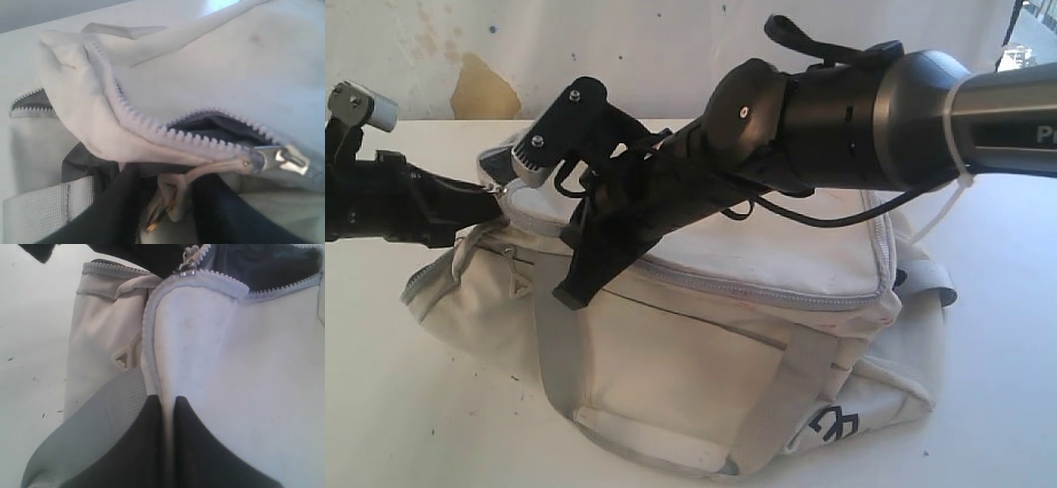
How far is pixel <99, 112> away from pixel <130, 19>?
A: 18.5 cm
B: 41.1 cm
C: 27.6 cm
B

How far is pixel <42, 176> away from pixel <70, 61>?
A: 11.4 cm
B: 6.9 cm
C: 4.2 cm
D: 18.8 cm
A

How far is pixel <104, 149> away from pixel <247, 163>?
A: 6.5 cm
B: 10.6 cm
A

Roughly how much farther back than pixel <99, 112> is pixel <130, 19>?
A: 36.7 cm
B: 58.7 cm
A

what is distance of pixel <171, 197> to the camera
A: 11.4 cm
B: 6.1 cm
A

Quick one: depth of pixel <42, 176>?
A: 21.7 cm
B: 40.3 cm
A

distance from camera to pixel <247, 163>?
A: 4.8 cm
B: 10.0 cm
B

